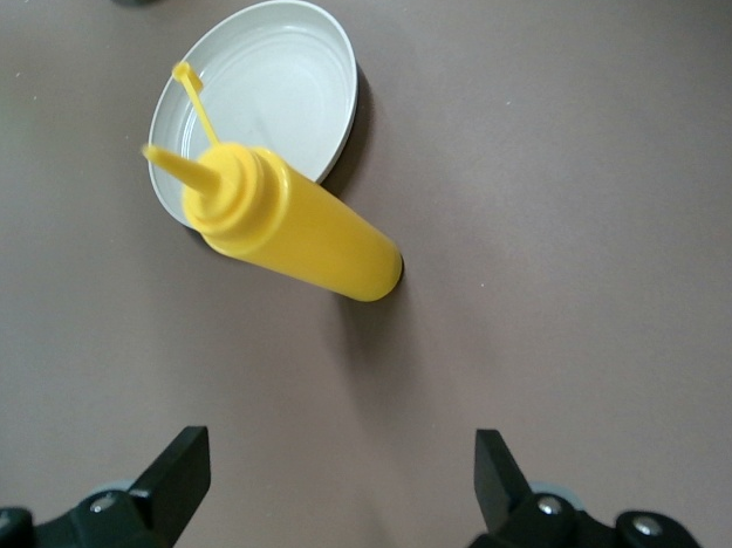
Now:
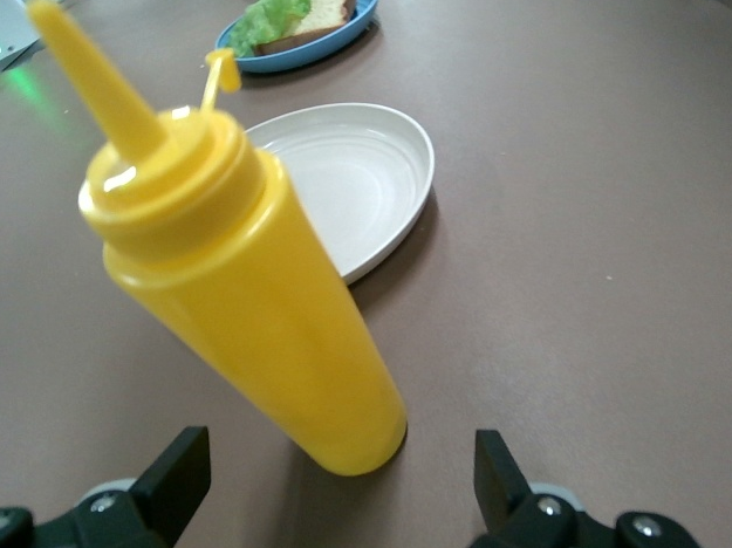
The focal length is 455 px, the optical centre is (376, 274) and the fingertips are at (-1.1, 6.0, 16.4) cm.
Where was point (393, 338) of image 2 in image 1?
[371, 202]
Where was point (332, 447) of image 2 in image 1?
[361, 288]
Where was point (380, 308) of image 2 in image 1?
[354, 184]
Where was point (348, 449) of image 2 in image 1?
[370, 286]
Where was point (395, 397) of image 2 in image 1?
[389, 245]
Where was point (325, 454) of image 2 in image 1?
[358, 293]
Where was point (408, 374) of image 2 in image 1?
[390, 224]
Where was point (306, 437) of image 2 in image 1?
[344, 288]
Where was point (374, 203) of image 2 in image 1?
[316, 97]
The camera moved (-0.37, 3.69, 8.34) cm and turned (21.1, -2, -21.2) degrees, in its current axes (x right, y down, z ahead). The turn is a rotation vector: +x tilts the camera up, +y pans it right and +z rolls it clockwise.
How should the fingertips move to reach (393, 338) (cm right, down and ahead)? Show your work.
In image 1: (371, 202)
Lens distortion: small
Corrected for the turn = (371, 202) rotated by (-21.1, 2, 21.2) degrees = (382, 374)
Shift in y = 374 − 338 = 36 px
Pixels from centre = 374 − 274 = 100 px
Depth = (focal length × move down − pixels from centre × move ahead) / shift = (455 × 3.69 − 100 × 8.34) / 36 = (1678.95 − 834) / 36 = 844.95 / 36 = 23.5 cm
Right of the camera = (x − centre x) × depth / focal length = (393 − 376) × 23.5 / 455 = 0.9 cm
Down from the camera = (y − centre y) × depth / focal length = (338 − 274) × 23.5 / 455 = 3.3 cm
From the fingertips = (right, down, depth) − fingertips = (0.9, 3.3, 23.5) − (-1.1, 6.0, 16.4) = (2.0, -2.7, 7.1) cm
Would the fingertips close on that exact spot? no
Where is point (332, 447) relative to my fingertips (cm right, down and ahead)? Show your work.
In image 1: (361, 288)
Lens distortion: small, but the point shifts too little to triangulate reliably
Depth ≈ 16.5 cm
Right of the camera = (x − centre x) × depth / focal length = (332 − 376) × 16.5 / 455 = -1.6 cm
Down from the camera = (y − centre y) × depth / focal length = (447 − 274) × 16.5 / 455 = 6.3 cm
From the fingertips = (right, down, depth) − fingertips = (-1.6, 6.3, 16.5) − (-1.1, 6.0, 16.4) = (-0.5, 0.3, 0.1) cm
Would the fingertips close on that exact spot? yes
